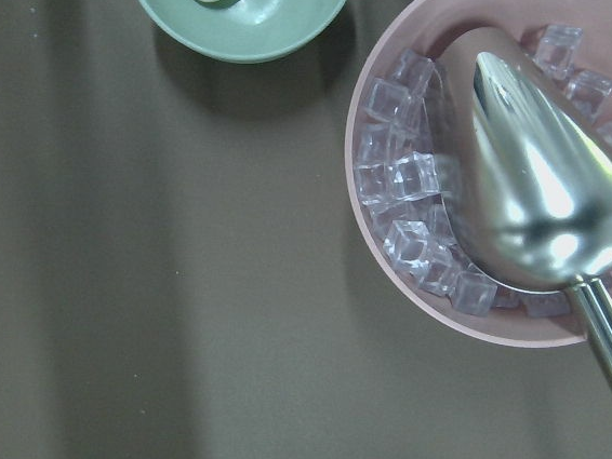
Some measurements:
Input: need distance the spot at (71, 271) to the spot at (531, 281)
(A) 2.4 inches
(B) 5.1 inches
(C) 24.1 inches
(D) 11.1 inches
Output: D
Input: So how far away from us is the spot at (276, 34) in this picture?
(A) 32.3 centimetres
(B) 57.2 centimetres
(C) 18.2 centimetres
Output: A
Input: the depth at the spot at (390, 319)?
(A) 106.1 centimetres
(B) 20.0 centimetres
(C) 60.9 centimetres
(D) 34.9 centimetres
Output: D
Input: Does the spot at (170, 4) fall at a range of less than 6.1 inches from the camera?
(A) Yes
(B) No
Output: B
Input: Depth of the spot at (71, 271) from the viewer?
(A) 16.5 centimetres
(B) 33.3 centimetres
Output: B
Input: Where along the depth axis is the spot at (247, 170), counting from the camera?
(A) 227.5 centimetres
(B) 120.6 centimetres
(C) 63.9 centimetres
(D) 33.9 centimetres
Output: D
